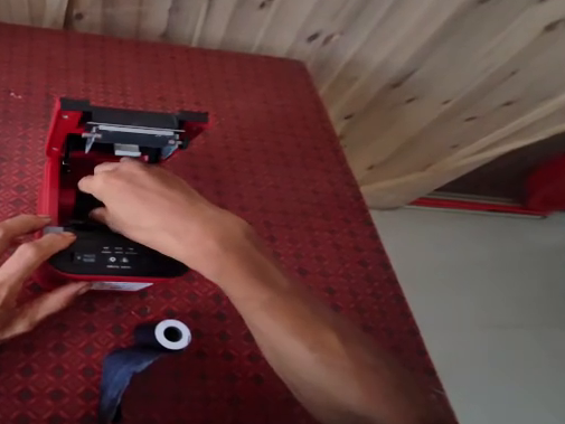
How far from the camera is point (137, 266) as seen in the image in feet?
0.875

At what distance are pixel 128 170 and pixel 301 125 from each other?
0.417 m

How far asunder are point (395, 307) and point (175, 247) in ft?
1.192

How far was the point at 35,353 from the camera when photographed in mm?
262

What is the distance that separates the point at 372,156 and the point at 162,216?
46.77 inches

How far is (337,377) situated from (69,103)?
30.2 cm

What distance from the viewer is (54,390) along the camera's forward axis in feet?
0.843

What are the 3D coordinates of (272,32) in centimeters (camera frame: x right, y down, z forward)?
(-2.0, -44.9, 81.9)

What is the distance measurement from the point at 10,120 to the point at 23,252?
30.1 centimetres

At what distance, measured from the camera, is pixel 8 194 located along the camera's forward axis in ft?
1.045

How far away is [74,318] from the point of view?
0.298m

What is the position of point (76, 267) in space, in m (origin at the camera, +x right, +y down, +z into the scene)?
(-0.129, 0.052, 0.235)

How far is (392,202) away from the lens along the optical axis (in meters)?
1.763

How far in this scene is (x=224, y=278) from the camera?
250mm

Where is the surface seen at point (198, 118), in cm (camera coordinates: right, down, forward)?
(-5.6, -9.7, 30.1)

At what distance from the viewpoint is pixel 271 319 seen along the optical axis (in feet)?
0.871

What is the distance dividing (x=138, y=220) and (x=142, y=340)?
0.178 meters

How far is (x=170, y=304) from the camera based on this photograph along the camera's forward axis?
14.51 inches
